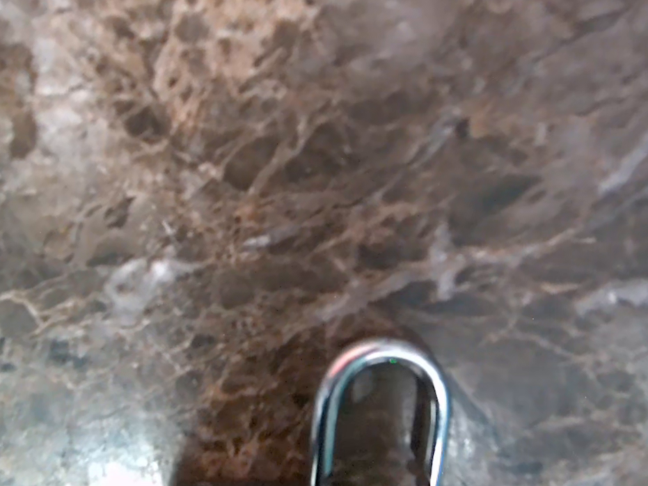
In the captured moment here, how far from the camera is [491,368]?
0.095m

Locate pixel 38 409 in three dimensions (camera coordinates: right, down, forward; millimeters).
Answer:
(-60, 33, 88)

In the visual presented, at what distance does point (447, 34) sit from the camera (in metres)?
0.087

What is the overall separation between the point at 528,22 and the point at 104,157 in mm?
78

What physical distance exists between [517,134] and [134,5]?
0.071 meters

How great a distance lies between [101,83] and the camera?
82 mm

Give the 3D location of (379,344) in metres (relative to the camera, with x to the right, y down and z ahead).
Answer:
(0.010, 0.018, 0.092)

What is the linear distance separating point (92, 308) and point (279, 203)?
4.2 cm

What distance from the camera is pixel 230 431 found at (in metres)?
0.092

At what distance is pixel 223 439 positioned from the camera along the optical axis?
0.092m

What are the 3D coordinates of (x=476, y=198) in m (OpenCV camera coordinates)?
(0.026, -0.007, 0.090)

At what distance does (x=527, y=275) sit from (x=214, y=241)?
0.191ft

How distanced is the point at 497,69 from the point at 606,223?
0.106 ft

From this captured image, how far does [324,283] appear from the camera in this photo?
9.0 centimetres

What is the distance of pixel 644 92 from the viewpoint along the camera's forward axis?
9.1 cm

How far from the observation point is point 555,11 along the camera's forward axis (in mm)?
88

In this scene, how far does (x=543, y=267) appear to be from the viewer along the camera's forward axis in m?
0.093
